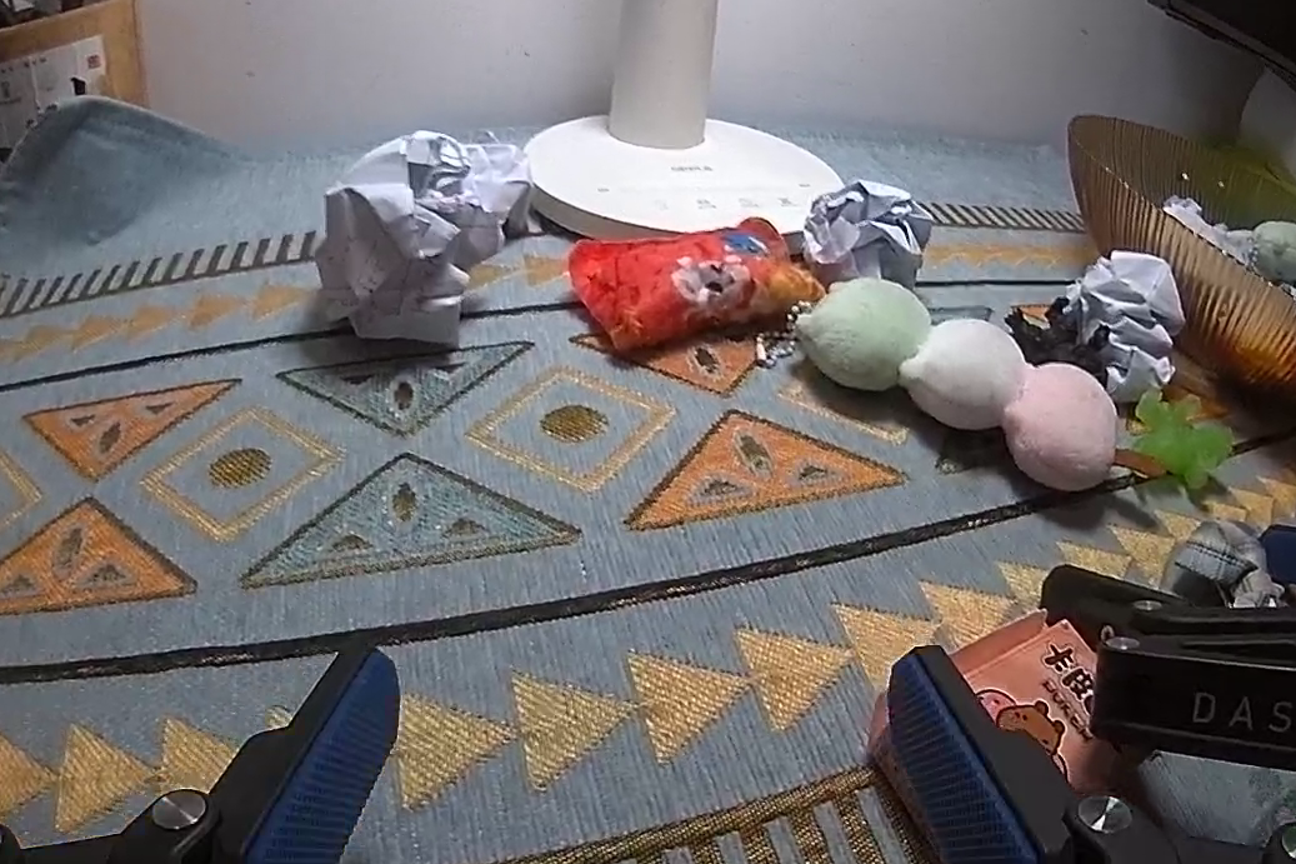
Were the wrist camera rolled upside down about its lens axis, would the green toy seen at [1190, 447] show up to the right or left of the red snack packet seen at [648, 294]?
left
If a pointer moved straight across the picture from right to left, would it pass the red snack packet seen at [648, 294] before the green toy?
no
